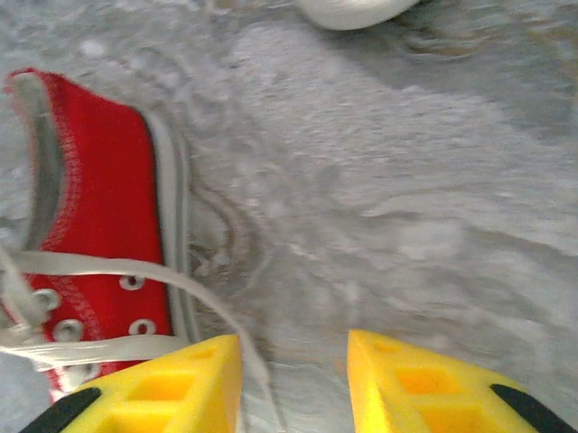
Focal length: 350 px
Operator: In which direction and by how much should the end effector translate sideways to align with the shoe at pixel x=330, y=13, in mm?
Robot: Around 15 millimetres to the right.
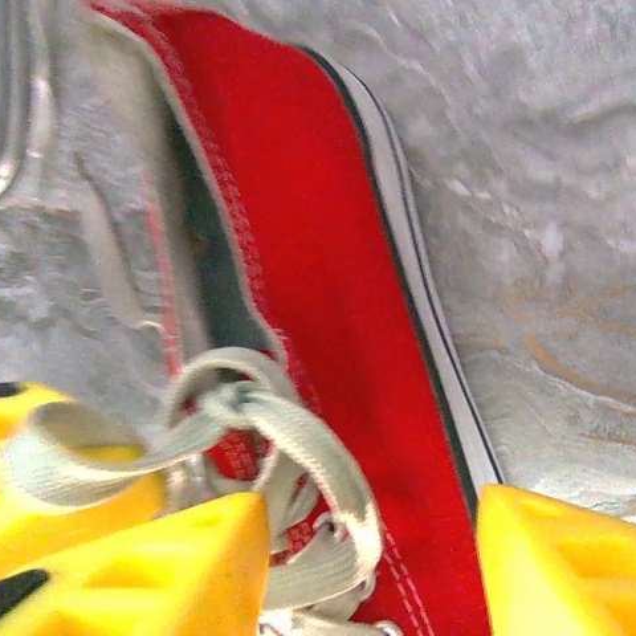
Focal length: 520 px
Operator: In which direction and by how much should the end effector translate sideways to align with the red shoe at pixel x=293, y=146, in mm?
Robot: Around 19 millimetres to the left.
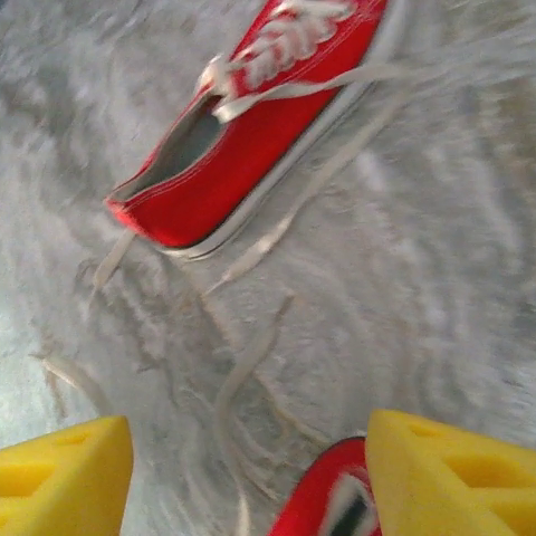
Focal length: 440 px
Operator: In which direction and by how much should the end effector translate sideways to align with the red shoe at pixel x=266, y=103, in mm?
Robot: Around 12 millimetres to the right.
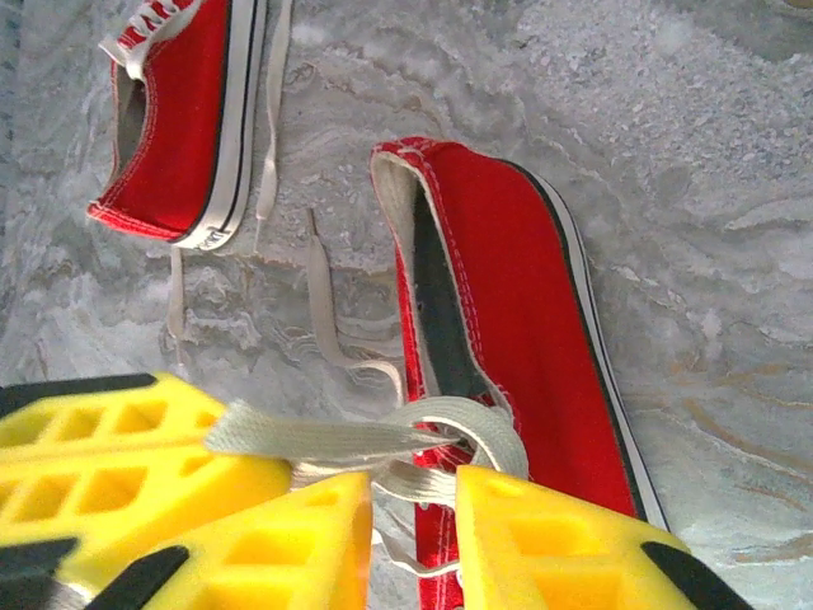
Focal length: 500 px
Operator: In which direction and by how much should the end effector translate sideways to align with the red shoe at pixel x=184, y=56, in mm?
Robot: Around 126 millimetres to the left.
